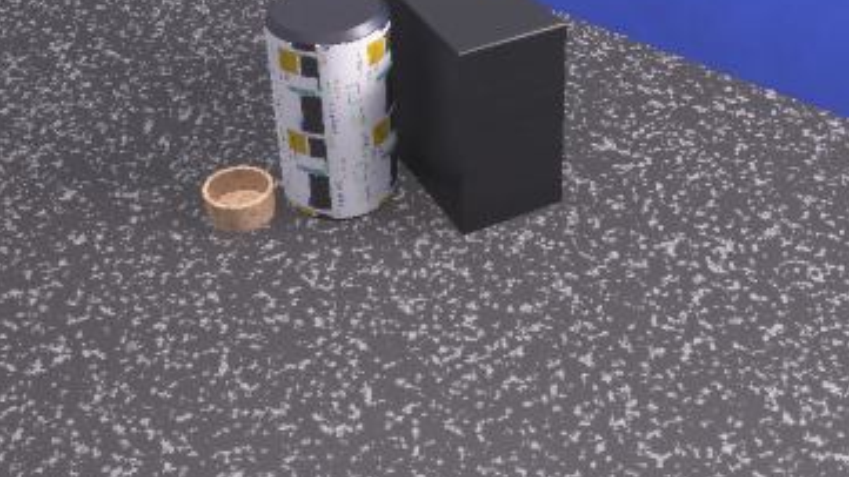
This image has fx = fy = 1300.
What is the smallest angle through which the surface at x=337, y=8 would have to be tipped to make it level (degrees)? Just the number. 0
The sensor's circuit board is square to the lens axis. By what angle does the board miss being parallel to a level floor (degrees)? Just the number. 51
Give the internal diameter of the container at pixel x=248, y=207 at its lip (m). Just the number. 0.034
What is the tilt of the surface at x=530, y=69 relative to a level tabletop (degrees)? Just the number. 90
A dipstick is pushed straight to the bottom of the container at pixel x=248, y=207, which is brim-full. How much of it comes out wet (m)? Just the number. 0.015
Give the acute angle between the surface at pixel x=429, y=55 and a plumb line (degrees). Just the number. 0
